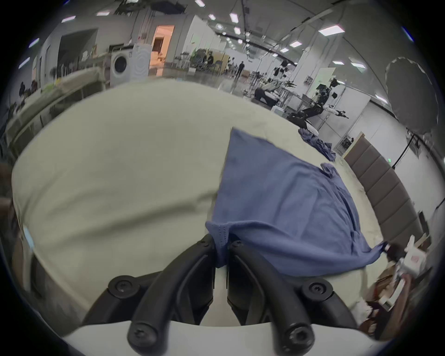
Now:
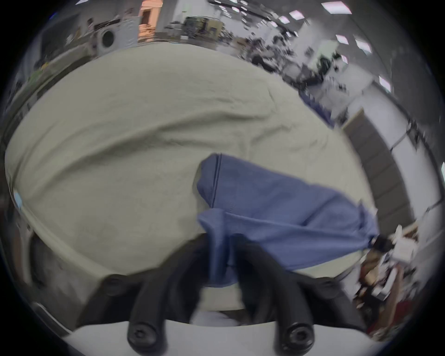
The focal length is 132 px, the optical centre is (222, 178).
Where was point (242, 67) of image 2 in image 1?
[242, 109]
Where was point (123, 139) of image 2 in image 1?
[120, 216]
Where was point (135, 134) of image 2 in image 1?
[129, 212]
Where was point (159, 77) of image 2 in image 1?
[154, 136]
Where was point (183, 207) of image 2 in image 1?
hidden
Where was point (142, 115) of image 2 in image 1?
[135, 189]
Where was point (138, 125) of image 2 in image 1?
[132, 202]
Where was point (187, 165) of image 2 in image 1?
[172, 244]
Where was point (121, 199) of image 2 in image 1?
[122, 268]
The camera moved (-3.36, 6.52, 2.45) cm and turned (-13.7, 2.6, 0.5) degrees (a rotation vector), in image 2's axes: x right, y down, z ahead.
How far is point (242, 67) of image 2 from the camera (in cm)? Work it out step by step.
Same point in image 1: (242, 109)
Lens distortion: too large to triangulate
Estimated depth ≈ 48.8 cm
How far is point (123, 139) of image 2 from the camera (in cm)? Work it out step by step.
Same point in image 1: (120, 216)
Lens distortion: too large to triangulate
Estimated depth ≈ 12.2 cm
